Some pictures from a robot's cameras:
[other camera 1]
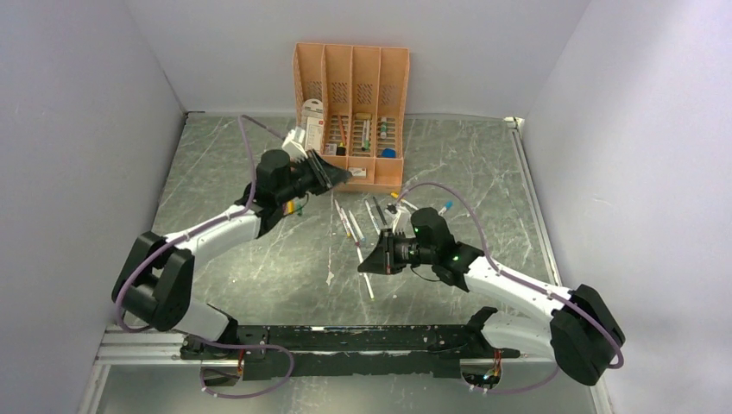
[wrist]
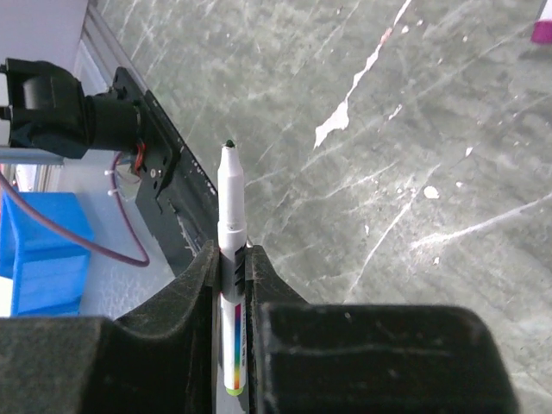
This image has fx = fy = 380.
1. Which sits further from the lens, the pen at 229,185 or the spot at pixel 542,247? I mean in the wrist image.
The spot at pixel 542,247.
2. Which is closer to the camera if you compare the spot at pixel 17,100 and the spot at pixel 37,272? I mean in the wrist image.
The spot at pixel 17,100.
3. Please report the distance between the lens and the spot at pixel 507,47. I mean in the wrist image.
0.19 metres.
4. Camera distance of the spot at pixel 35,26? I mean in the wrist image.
0.57 metres.
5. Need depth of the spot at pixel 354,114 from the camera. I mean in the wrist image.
0.25 metres.
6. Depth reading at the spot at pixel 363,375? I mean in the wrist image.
0.03 metres.
